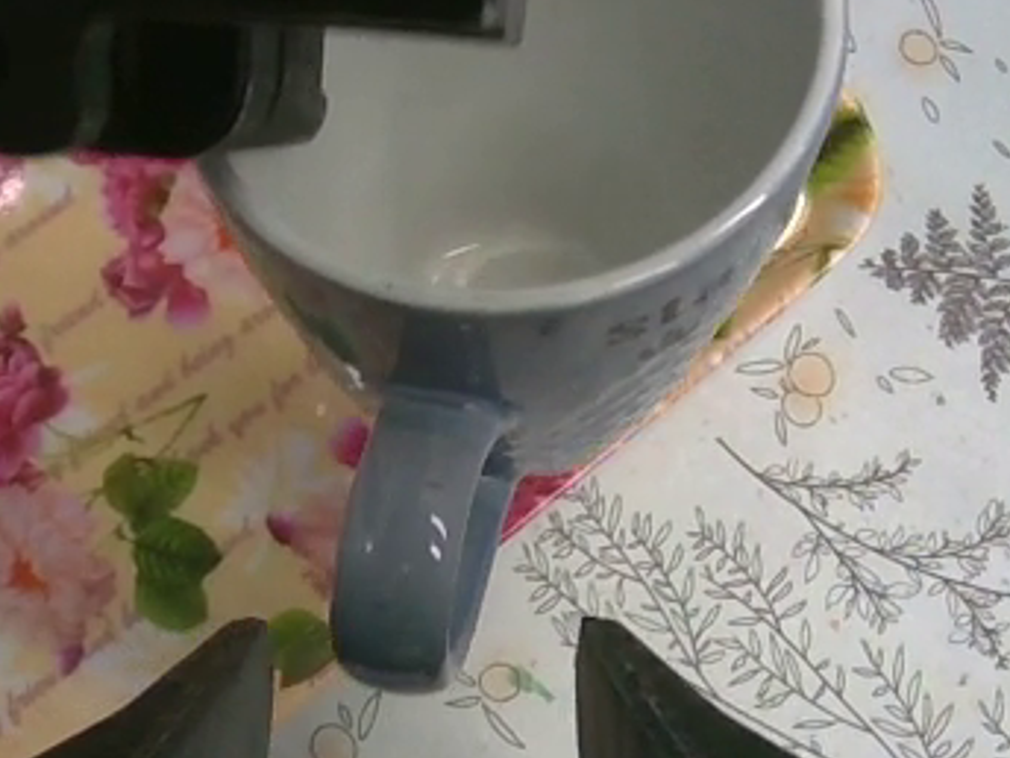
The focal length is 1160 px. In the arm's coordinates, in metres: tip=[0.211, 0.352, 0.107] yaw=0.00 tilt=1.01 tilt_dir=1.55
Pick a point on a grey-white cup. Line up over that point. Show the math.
Grey-white cup: pixel (512, 236)
Where the gripper would land: (422, 649)
Offset right in the image: about 0.015 m
Offset up in the image: about 0.065 m
Image right, in the arm's axes = (cos(yaw), sin(yaw)) = (cos(0.00), sin(0.00)) = (1.000, 0.000)
Image up, in the arm's axes = (-sin(yaw), cos(yaw)) = (0.000, 1.000)
Move = offset right * image right + offset up * image up = 0.015 * (1.000, 0.000) + 0.065 * (0.000, 1.000) = (0.015, 0.065) m
New position = tip + move = (0.211, 0.352) + (0.015, 0.065) = (0.226, 0.417) m
Distance to move = sqrt(0.015^2 + 0.065^2) = 0.067 m
Lined up already (within 0.02 m)? 0.067 >= 0.02, so no
